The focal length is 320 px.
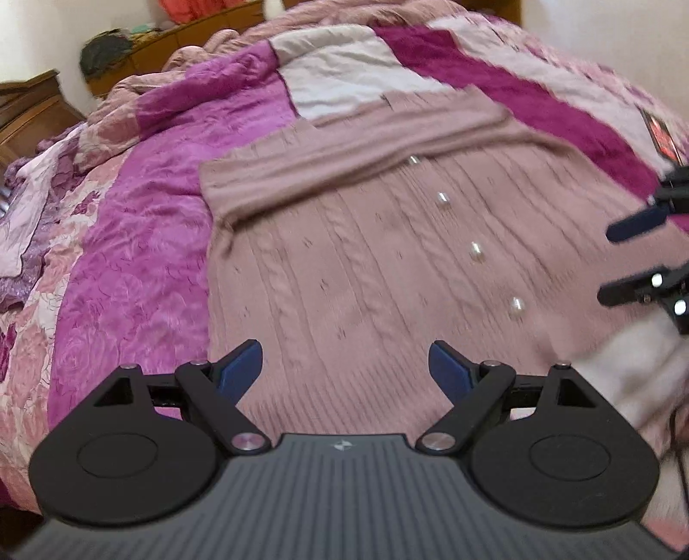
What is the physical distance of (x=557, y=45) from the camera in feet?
4.42

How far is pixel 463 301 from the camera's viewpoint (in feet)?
0.77

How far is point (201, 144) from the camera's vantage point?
0.53 m

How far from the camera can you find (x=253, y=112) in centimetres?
59.4

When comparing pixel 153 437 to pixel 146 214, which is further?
pixel 146 214

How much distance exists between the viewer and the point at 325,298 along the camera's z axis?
25.4cm

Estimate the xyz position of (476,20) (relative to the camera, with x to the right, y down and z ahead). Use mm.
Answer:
(465, -884, 810)

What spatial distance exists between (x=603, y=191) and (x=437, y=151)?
205 mm

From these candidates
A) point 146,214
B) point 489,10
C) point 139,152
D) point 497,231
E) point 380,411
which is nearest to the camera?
point 380,411

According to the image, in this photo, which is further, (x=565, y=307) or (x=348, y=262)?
(x=348, y=262)

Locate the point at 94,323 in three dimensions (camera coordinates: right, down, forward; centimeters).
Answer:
(-28.4, 6.1, 28.2)

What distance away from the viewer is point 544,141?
1.103 feet

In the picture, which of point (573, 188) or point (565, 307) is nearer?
point (565, 307)

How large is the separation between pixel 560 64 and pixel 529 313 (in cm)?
79.6

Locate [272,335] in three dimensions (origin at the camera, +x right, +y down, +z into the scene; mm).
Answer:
(-54, 49, 233)

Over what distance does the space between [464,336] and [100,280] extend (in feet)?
1.37

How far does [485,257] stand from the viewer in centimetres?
25.4

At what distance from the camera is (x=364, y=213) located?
31.1 cm

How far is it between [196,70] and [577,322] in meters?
1.01

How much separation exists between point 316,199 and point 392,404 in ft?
0.74

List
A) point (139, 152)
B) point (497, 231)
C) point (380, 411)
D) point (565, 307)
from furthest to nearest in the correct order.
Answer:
point (139, 152)
point (497, 231)
point (565, 307)
point (380, 411)

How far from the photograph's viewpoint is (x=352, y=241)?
29.0 centimetres

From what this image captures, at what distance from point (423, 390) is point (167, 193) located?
44.5 centimetres
